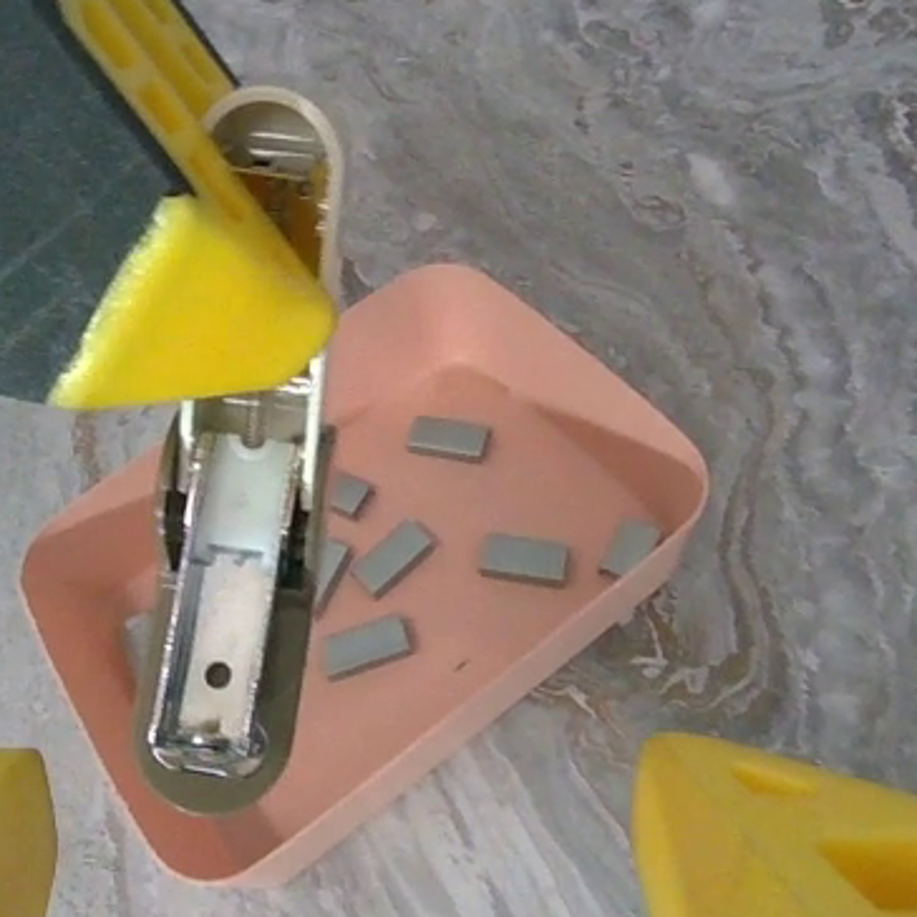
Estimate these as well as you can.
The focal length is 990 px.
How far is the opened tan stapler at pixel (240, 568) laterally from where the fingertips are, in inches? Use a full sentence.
The off-center distance of the opened tan stapler at pixel (240, 568) from the gripper centerline is 0.6 in to the left.

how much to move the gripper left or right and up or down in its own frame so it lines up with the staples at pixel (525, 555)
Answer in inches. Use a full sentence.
Move the gripper 2.4 in to the right and 3.8 in down.

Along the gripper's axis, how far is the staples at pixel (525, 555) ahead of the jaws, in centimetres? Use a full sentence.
Counting only the direction the gripper points, the staples at pixel (525, 555) is ahead of the jaw tips by 18.8 cm.

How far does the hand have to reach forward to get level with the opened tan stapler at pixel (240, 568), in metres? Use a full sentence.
Depth-wise, along the approach, the opened tan stapler at pixel (240, 568) lies in front of the fingers by 0.064 m.

